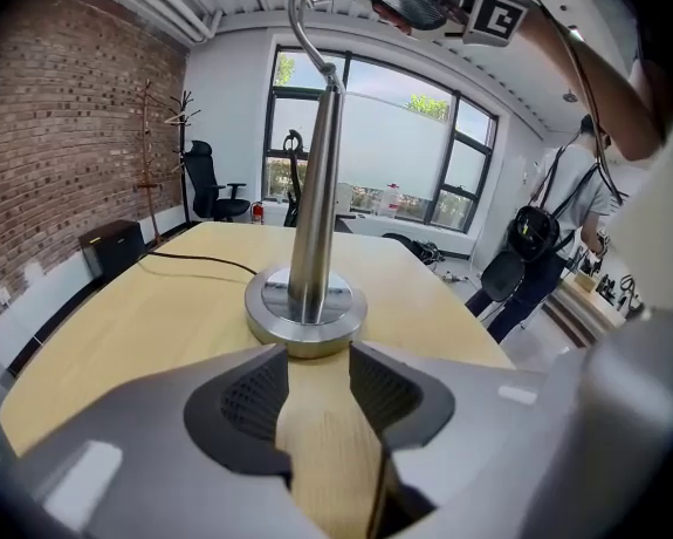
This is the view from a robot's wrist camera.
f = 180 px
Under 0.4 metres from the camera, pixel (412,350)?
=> yes
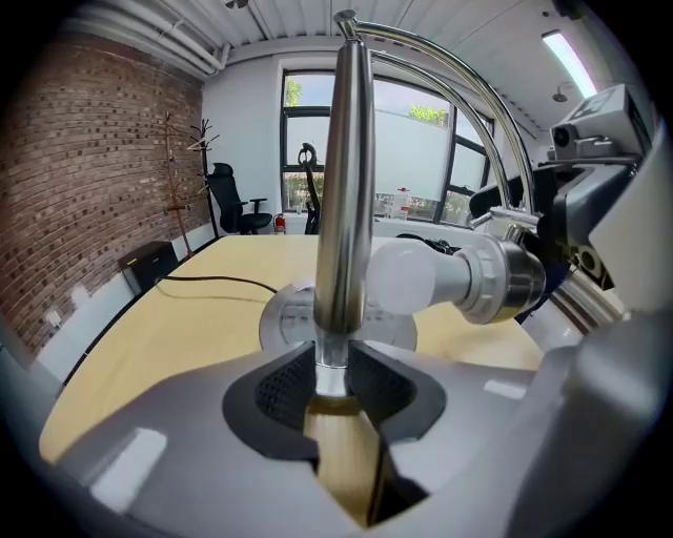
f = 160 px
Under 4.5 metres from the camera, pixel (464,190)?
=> yes
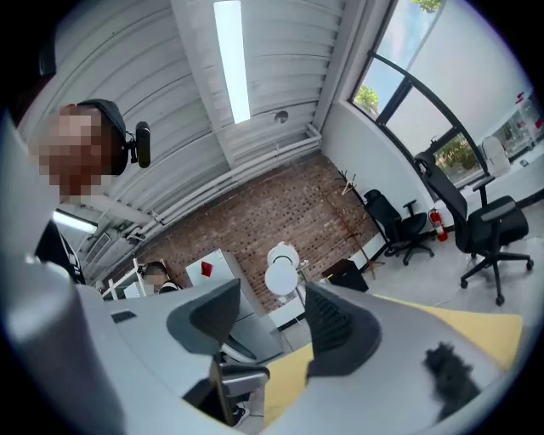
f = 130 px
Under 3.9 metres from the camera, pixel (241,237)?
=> yes
